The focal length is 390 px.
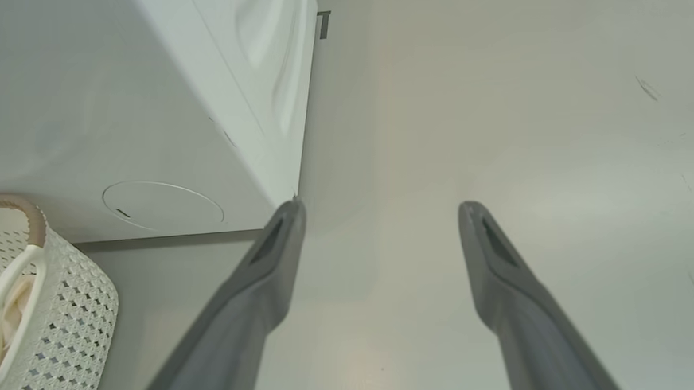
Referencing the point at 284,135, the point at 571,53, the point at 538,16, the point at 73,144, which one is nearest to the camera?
the point at 73,144

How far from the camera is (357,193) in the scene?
1.605 feet

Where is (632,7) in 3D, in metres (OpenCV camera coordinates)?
(0.457, -0.302, 0.607)

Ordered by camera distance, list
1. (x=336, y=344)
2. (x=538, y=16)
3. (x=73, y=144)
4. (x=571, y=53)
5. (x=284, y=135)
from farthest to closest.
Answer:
1. (x=538, y=16)
2. (x=571, y=53)
3. (x=284, y=135)
4. (x=336, y=344)
5. (x=73, y=144)

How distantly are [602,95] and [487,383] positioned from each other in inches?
16.21

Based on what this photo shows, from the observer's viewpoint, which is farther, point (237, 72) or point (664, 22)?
point (664, 22)

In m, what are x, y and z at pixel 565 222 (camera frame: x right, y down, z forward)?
(0.235, 0.030, 0.413)

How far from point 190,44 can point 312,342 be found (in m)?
0.286

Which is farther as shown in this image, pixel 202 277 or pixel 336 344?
pixel 202 277

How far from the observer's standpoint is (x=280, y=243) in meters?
0.096

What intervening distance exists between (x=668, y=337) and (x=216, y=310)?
0.416m

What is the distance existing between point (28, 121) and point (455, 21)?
0.609 m

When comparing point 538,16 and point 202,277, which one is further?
point 538,16

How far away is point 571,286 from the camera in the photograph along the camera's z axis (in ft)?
1.220

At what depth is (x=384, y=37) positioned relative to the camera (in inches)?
26.66

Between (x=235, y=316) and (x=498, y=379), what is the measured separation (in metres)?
0.336

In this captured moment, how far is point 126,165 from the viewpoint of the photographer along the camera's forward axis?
1.102 feet

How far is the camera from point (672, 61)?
52.3 cm

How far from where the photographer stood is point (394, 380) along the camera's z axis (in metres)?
0.353

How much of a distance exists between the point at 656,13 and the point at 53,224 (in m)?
0.878

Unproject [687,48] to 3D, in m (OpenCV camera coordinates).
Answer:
(0.488, -0.212, 0.534)

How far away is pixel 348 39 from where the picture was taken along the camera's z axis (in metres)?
0.692

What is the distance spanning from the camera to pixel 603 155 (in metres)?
0.454
